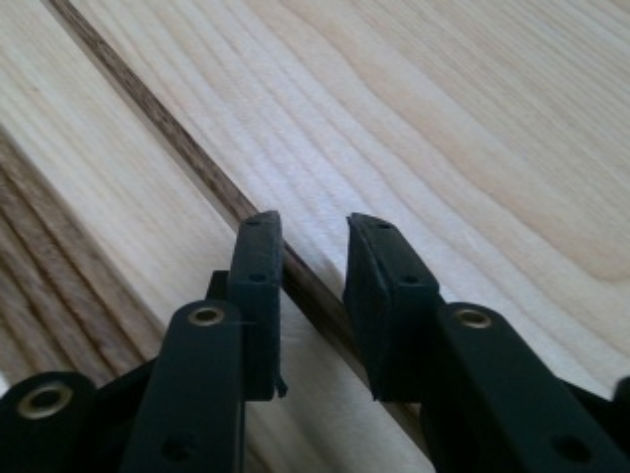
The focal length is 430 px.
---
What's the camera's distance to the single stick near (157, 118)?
0.125 m
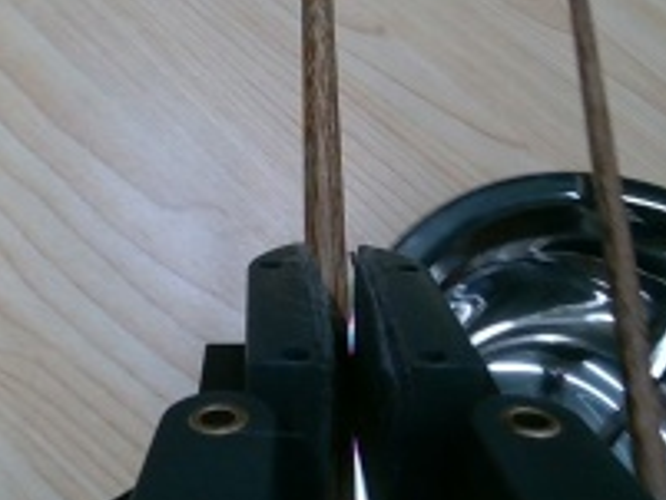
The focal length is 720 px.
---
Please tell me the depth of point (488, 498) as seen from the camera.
0.068 m
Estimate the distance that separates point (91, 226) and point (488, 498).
0.159 m
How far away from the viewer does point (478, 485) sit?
0.070 m
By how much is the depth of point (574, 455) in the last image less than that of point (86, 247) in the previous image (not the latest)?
0.040 m
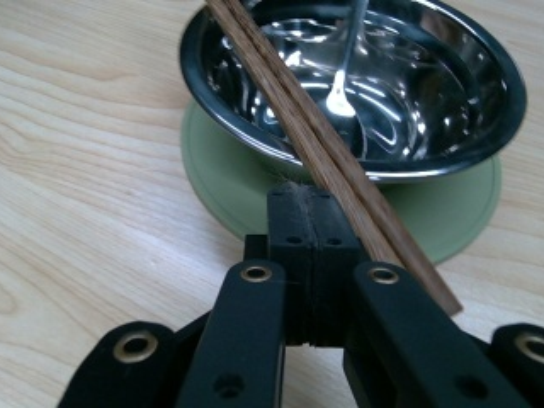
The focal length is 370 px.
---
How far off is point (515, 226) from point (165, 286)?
0.156 m
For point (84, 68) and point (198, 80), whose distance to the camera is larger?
point (84, 68)
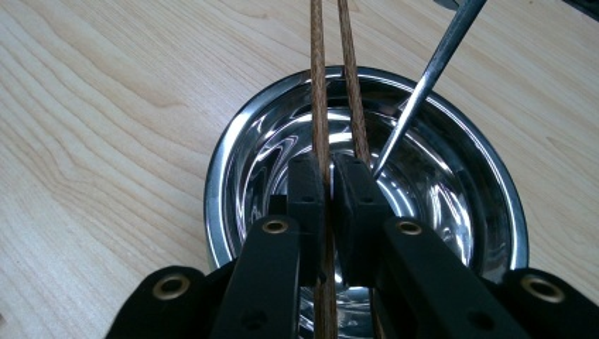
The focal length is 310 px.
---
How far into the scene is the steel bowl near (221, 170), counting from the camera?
0.123 m
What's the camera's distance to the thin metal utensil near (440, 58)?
0.150 m
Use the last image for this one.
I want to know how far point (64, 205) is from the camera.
0.156 m
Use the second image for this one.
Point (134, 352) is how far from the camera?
0.186 m
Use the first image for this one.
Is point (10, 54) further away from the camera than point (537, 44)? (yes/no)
no
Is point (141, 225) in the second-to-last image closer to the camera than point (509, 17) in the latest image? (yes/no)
yes
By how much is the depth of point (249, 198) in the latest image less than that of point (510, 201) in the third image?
0.038 m
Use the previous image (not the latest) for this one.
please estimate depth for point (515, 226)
0.168 m
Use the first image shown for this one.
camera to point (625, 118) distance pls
0.151 m
